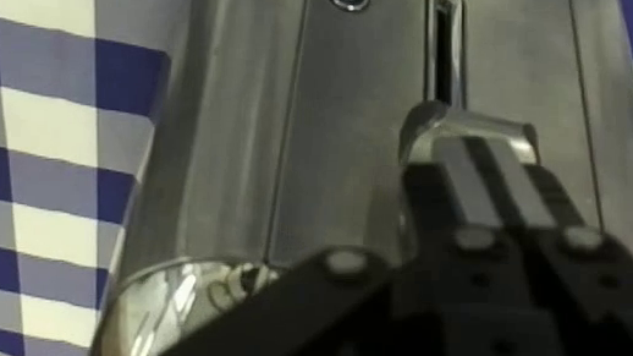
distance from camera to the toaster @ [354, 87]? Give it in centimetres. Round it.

24 centimetres

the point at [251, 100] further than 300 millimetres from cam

no

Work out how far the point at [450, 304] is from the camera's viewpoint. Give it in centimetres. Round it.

11 centimetres

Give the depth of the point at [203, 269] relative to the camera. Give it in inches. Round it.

8 inches

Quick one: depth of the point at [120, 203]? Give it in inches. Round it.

18 inches

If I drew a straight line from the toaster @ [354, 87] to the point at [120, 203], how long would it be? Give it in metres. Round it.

0.25 metres

